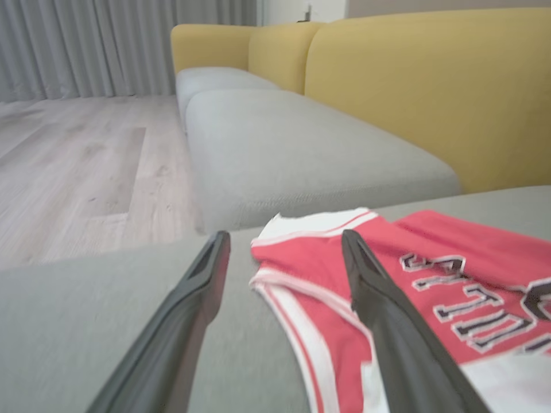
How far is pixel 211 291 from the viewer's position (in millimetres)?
79

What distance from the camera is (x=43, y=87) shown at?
108.86 inches

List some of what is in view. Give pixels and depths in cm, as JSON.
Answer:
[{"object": "pale wood floor", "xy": [45, 167], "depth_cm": 137.7}, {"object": "yellow backrest", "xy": [463, 97], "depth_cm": 64.6}]

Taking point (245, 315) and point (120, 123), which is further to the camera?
point (120, 123)

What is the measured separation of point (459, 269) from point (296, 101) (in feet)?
3.273

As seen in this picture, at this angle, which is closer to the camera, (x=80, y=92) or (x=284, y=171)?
(x=284, y=171)

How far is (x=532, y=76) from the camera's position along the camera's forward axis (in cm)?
51.7

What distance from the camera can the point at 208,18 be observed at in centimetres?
296.7

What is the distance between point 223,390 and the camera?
0.168m

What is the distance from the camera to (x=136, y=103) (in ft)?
8.952

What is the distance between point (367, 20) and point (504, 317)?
1148mm

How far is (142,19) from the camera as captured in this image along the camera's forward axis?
9.145 feet

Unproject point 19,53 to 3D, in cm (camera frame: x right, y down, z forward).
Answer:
(-236.8, -142.2, 258.2)

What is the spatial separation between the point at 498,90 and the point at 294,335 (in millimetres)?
681

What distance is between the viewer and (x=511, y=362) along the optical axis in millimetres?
149

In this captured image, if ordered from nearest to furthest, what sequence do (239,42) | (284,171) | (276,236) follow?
1. (276,236)
2. (284,171)
3. (239,42)

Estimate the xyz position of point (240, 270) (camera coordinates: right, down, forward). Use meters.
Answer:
(-0.034, 0.062, 0.270)

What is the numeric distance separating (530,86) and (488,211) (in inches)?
13.56
